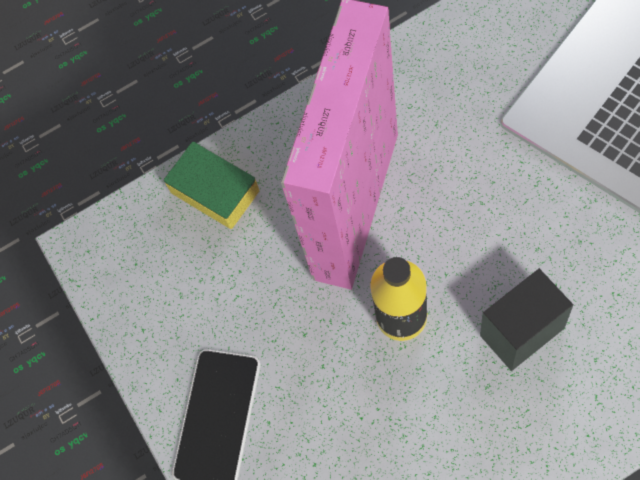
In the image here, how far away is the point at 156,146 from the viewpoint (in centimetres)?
214.6

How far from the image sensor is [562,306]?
1190 millimetres

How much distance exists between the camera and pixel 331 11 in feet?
7.283

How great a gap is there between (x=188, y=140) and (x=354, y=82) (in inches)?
43.10

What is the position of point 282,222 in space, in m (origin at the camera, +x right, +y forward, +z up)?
(-0.048, 1.365, 0.022)

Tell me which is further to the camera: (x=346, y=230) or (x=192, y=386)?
(x=192, y=386)

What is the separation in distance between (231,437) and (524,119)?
0.543m

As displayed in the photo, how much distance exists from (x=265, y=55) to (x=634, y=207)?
3.506 feet

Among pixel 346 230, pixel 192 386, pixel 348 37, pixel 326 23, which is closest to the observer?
pixel 348 37

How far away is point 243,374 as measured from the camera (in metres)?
1.289

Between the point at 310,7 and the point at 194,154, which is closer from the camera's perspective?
the point at 194,154

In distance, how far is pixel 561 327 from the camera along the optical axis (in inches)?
49.38

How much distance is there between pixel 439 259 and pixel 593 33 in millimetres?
371

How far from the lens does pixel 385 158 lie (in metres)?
1.338

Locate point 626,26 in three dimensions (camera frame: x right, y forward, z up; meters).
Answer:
(0.402, 1.404, 0.280)

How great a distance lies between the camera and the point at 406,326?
1239 millimetres

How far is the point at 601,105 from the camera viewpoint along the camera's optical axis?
1.366m
